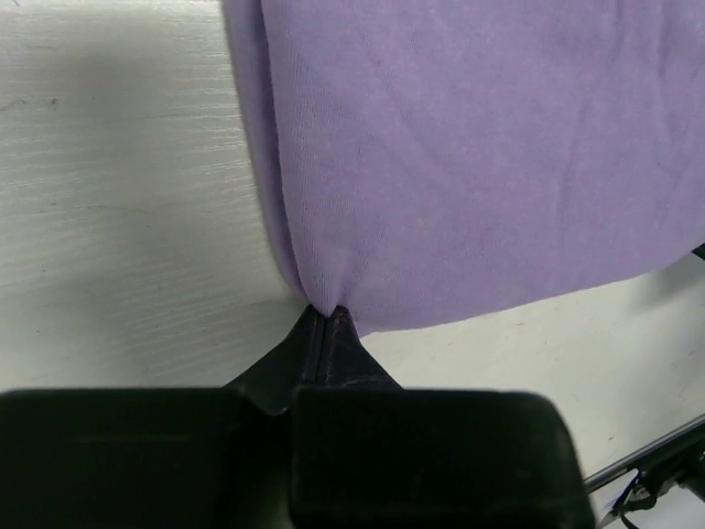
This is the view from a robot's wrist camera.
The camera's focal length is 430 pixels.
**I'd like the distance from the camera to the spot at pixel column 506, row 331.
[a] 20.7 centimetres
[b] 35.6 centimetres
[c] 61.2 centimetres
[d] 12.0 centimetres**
[a]

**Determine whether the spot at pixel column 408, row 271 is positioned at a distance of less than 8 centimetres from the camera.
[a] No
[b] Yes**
[a]

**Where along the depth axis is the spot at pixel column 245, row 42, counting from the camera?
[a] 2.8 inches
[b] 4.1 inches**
[b]

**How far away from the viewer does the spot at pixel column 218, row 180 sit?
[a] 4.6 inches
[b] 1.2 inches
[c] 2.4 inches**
[a]

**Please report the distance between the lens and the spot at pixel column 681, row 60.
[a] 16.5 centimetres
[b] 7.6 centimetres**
[a]

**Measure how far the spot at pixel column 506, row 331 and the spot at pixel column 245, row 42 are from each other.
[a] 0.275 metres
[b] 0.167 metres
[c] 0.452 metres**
[b]

